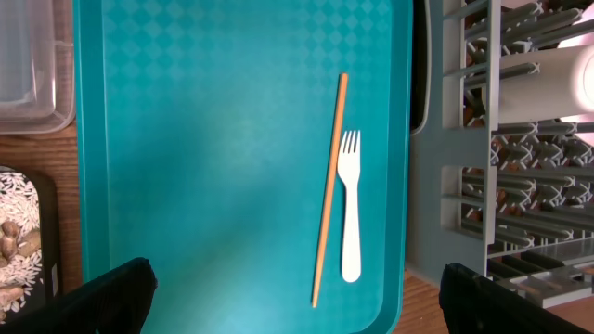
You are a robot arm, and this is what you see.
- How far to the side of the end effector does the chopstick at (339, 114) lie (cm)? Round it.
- For the chopstick at (339, 114): 4 centimetres to the right.
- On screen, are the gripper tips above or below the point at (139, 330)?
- In the picture, the gripper tips are above the point at (139, 330).
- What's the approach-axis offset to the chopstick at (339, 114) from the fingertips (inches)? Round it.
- Estimated 9 inches.
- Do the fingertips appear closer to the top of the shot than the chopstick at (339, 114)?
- No.
